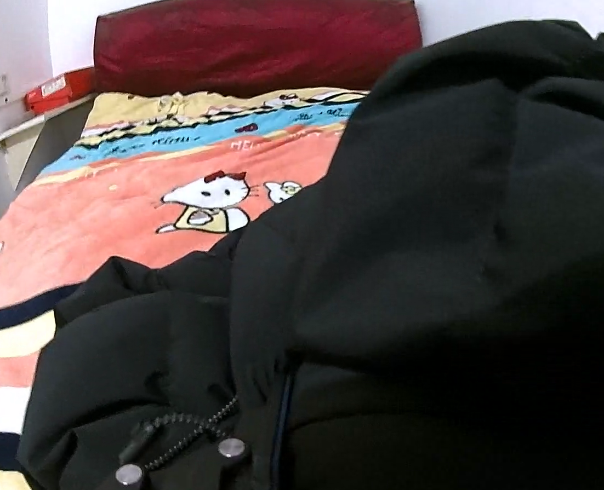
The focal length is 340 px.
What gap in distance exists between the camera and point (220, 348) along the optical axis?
0.416ft

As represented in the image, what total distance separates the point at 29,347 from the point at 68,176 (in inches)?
25.07

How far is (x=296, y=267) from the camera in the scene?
0.406 ft

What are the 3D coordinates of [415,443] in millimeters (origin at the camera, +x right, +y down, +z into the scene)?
(26, 45, 65)

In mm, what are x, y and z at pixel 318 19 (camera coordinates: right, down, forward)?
(61, -992, 1229)

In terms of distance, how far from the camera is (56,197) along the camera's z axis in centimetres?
56.2

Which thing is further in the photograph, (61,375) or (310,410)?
(61,375)

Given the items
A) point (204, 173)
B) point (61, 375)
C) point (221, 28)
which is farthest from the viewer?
point (221, 28)

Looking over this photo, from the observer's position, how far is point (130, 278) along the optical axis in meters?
0.19

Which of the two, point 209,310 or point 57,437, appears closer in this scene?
point 57,437

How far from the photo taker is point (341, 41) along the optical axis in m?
1.29

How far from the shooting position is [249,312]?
0.12 metres

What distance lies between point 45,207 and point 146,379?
0.63 m

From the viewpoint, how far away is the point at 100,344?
0.397 ft

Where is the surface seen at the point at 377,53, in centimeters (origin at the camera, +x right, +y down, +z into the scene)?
(33.1, -90.0, 134.9)

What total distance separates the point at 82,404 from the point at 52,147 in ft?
4.28

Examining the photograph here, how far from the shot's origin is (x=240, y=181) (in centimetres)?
53.1

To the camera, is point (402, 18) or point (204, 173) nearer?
point (204, 173)

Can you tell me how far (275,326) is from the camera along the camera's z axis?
0.372ft

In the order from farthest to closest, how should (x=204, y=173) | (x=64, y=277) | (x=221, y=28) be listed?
(x=221, y=28) > (x=204, y=173) > (x=64, y=277)

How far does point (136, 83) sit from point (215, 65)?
13.18 inches

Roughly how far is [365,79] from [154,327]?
1535mm

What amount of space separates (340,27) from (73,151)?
3.839 ft
